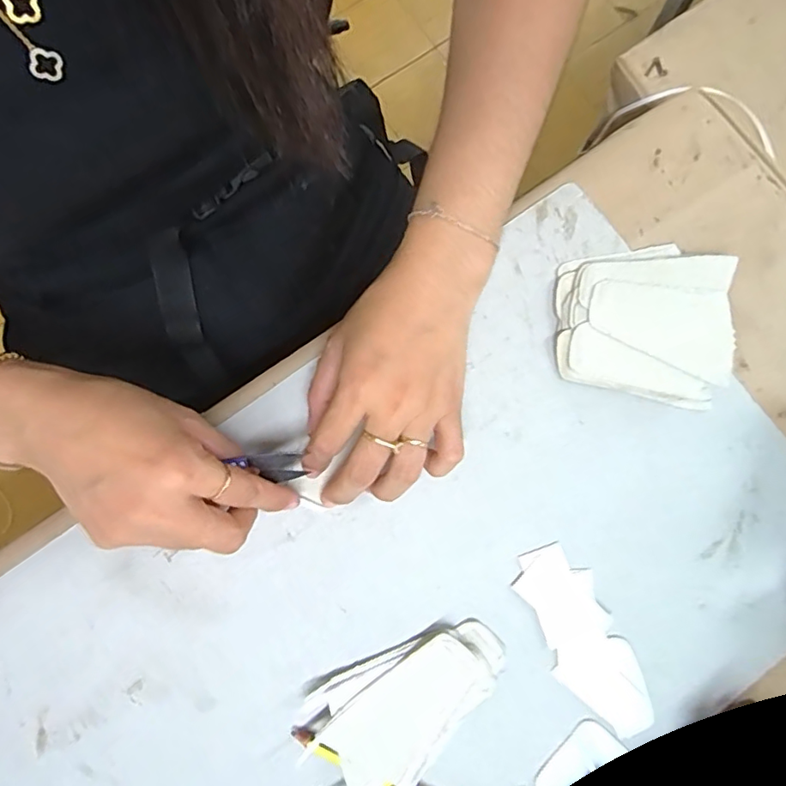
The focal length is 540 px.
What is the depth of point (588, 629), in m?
0.31
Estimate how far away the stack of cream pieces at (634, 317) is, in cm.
33.1
